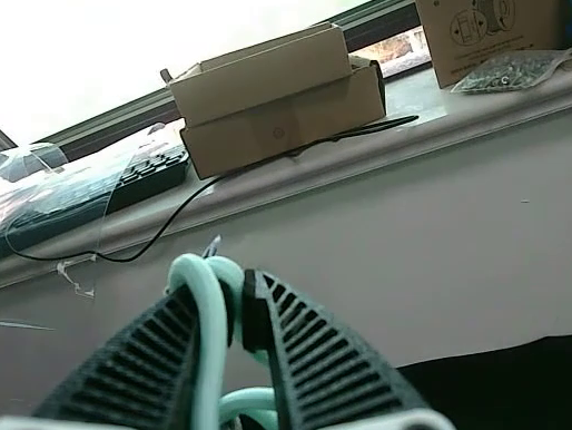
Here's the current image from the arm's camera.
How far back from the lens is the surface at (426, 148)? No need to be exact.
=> around 42cm
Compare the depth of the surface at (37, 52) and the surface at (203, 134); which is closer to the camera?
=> the surface at (203, 134)
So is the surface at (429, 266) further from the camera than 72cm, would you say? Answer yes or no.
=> no
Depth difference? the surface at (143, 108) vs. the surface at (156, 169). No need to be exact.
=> around 38cm
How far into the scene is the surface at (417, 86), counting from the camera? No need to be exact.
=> around 52cm
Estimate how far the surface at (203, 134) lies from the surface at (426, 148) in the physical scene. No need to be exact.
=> around 20cm
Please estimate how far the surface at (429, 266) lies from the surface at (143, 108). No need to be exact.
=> around 63cm
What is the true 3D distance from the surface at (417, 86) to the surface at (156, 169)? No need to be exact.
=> around 29cm
